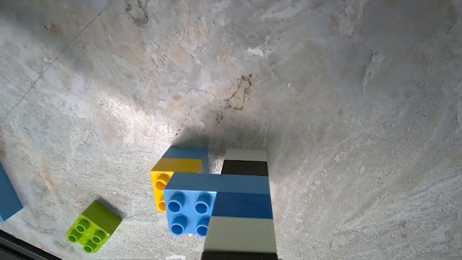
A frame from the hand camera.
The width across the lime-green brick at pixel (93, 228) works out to 32 millimetres.
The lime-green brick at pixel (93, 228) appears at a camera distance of 203 millimetres.
